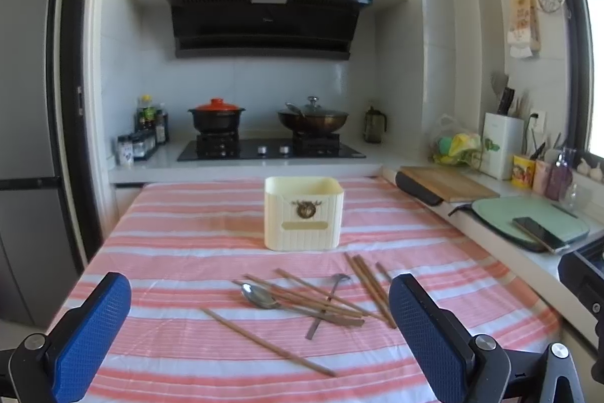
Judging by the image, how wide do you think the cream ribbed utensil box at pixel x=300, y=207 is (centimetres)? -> roughly 15.9cm
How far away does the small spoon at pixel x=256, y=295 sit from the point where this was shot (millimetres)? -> roughly 477mm
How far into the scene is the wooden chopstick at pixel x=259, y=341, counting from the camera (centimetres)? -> roughly 39.5cm
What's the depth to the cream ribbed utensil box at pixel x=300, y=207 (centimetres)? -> roughly 60.9cm
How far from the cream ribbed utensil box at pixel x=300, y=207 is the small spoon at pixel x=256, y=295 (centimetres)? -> roughly 20.7cm
